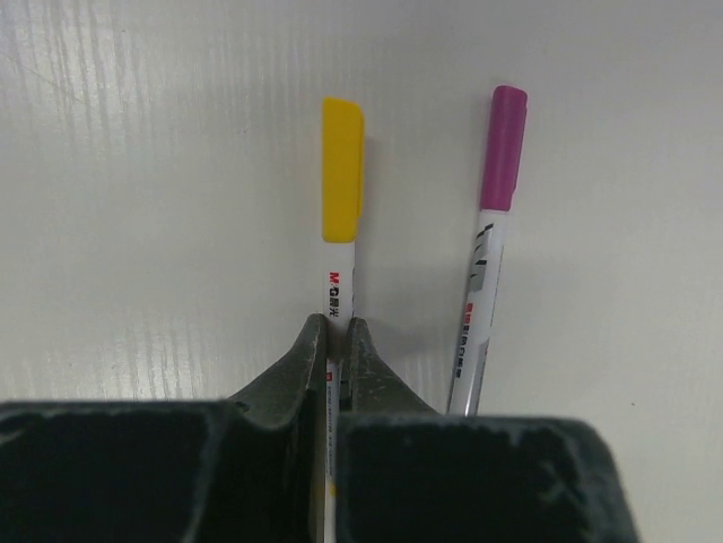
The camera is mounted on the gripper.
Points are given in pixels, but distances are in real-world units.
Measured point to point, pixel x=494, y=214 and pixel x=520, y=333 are 51 millimetres apart.
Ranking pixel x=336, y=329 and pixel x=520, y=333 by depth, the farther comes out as pixel x=520, y=333.
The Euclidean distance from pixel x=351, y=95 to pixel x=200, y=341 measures 99 millimetres.
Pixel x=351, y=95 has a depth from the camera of 148 millimetres.
